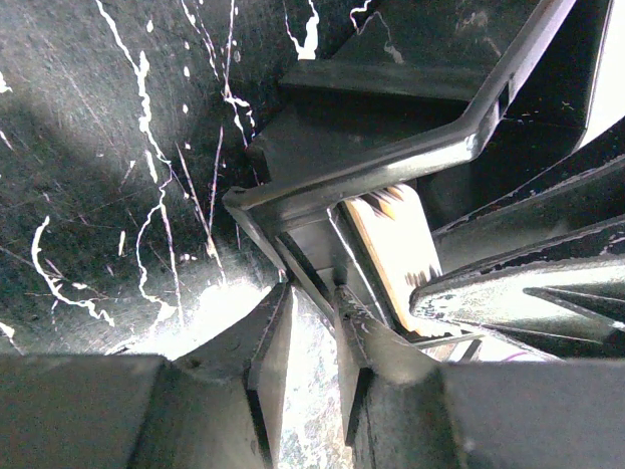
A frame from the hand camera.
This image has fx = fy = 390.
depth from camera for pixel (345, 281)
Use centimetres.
~13.9 cm
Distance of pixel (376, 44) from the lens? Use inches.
~5.7 in
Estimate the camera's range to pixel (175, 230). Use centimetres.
~12.9 cm
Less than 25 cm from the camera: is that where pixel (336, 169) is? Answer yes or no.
Yes
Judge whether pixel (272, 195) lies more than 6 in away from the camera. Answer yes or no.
No
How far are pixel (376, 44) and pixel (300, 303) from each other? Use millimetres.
~120 mm
